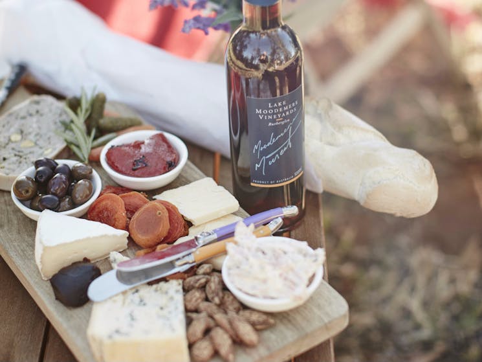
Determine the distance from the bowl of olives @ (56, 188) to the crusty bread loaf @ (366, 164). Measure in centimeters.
Approx. 28.7 centimeters
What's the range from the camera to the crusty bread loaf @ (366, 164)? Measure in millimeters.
Approx. 901 millimeters
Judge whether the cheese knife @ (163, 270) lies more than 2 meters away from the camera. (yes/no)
No
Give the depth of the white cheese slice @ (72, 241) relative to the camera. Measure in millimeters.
Approx. 804 millimeters
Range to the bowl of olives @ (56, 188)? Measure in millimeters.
Approx. 865 millimeters
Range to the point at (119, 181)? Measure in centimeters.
Approx. 91.4 centimeters
